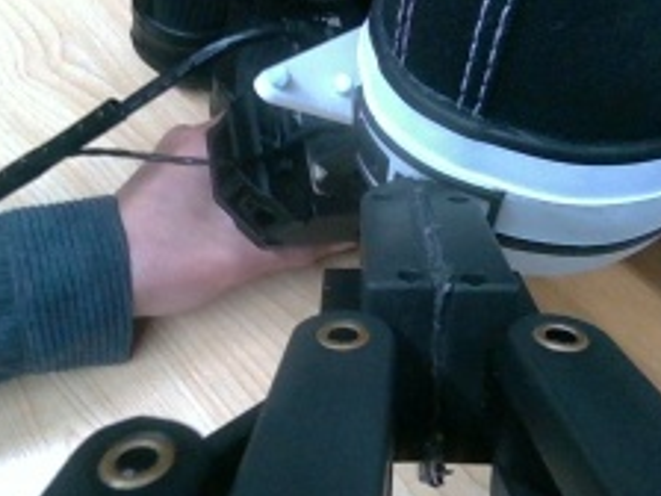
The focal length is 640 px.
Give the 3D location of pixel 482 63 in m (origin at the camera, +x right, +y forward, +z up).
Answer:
(0.030, 0.123, 0.036)

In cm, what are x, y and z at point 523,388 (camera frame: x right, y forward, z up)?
(2.1, 6.9, -1.5)

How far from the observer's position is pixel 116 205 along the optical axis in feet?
0.958

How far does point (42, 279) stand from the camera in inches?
10.50

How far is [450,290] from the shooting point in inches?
3.15

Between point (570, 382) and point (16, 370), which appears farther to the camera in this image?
point (16, 370)

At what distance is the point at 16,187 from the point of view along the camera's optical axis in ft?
0.950

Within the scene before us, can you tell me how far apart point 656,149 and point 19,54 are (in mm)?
438

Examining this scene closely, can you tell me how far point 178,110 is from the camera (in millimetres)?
408

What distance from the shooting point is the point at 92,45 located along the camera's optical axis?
0.442 m

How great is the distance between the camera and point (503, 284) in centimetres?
8.0

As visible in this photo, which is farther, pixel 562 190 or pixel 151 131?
pixel 151 131

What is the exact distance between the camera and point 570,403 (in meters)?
0.063

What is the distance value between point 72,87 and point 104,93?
2.3 cm

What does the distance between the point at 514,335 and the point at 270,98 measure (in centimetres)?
14.0

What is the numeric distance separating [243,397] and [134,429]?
0.858ft

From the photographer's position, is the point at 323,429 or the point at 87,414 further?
the point at 87,414

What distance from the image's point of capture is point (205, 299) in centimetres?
30.2

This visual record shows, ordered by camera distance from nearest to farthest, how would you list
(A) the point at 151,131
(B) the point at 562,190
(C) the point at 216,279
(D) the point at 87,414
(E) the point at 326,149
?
1. (B) the point at 562,190
2. (E) the point at 326,149
3. (C) the point at 216,279
4. (D) the point at 87,414
5. (A) the point at 151,131

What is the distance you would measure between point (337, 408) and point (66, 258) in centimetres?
23.7

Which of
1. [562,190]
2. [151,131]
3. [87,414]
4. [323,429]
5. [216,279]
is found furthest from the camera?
[151,131]

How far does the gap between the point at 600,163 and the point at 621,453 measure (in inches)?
3.30

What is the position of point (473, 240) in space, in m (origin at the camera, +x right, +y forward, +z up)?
(0.021, 0.092, 0.001)
